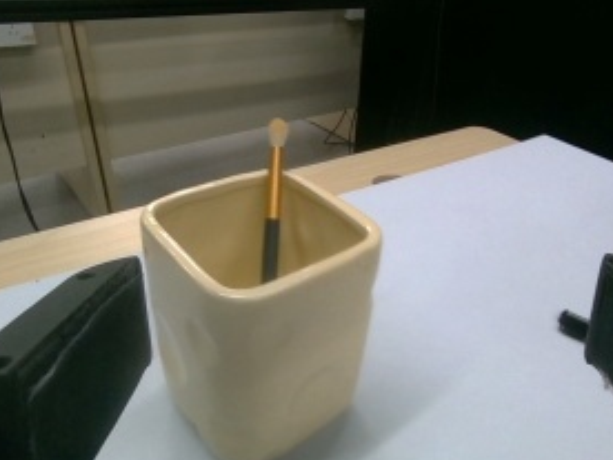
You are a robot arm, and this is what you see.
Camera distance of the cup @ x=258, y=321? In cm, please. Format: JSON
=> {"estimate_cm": 16.8}
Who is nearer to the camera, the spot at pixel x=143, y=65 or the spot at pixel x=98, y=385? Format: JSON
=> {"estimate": "spot at pixel x=98, y=385"}
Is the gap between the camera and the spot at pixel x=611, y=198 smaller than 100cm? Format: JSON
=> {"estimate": true}
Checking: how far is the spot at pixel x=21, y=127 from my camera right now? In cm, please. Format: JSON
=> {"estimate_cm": 124.9}
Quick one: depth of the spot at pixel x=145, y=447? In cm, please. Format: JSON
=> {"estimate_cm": 23.0}
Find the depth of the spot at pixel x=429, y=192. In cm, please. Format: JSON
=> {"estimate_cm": 47.1}
